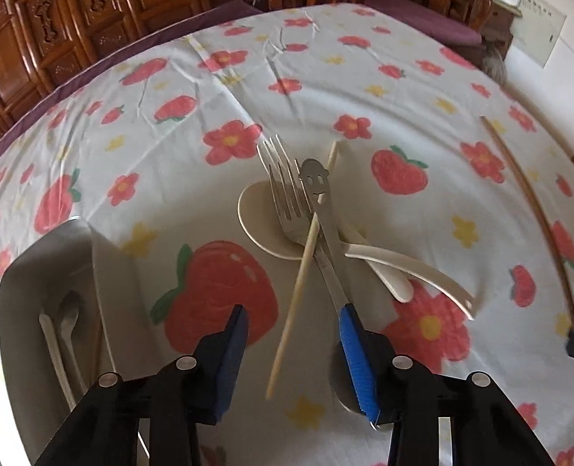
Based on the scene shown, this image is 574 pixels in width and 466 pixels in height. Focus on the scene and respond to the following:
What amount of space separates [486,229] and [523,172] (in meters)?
0.115

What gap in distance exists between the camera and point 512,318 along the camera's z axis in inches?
5.58

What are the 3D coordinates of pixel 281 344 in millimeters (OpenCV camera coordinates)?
(-3, 65, 149)

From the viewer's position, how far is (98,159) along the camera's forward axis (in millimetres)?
235

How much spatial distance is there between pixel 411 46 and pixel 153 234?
447mm

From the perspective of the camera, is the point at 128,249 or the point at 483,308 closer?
the point at 483,308

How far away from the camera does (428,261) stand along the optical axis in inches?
6.59

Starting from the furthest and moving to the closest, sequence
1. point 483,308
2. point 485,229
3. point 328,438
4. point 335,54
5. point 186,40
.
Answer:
point 186,40
point 335,54
point 485,229
point 483,308
point 328,438

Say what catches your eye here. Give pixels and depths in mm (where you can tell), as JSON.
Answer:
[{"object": "pale utensil tray", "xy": [48, 270]}, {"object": "pale chopstick", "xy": [295, 297], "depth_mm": 159}]

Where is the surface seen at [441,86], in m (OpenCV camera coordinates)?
(0.196, -0.191, 0.269)

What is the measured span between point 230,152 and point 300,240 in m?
0.107

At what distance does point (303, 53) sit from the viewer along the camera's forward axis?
0.304 m

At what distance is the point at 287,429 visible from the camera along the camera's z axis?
0.125m

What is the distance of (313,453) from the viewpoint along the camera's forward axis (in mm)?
117

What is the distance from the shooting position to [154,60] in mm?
338

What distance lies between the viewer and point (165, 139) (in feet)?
0.775

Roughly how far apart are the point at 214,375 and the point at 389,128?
9.45 inches

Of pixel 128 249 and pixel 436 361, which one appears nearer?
pixel 436 361
